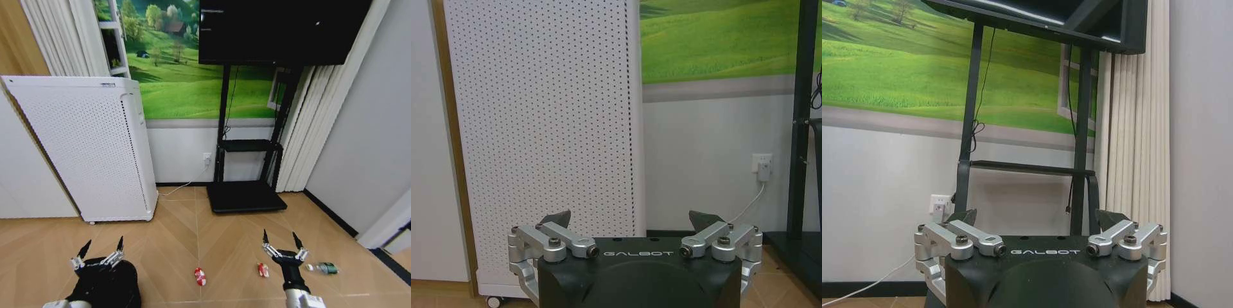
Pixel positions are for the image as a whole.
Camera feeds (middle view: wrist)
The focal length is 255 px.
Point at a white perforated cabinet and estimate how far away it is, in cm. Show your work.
Pixel: (539, 128)
Edge pixels: (463, 149), (639, 142)
Size in the image = √((639 − 463)² + (149 − 142)²) = 176 px
Real size ≈ 53.1 cm
Depth = focal length × real size ÷ size in the image = 255 × 53.1 ÷ 176 = 76.9 cm
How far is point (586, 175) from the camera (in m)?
0.715
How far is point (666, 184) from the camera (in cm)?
121.0
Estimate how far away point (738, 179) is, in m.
1.153
